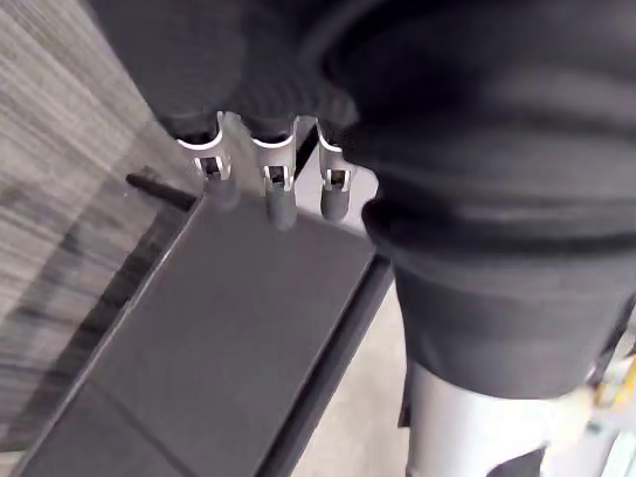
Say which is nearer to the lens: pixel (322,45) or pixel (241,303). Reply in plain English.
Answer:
Pixel (322,45), it seems.
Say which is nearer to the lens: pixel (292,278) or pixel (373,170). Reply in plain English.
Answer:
Pixel (373,170), it seems.
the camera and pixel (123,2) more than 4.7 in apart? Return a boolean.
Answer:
false
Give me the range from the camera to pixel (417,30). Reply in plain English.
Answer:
The depth is 2.0 in.
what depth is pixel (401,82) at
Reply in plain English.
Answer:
Pixel (401,82) sits about 2.2 in away.
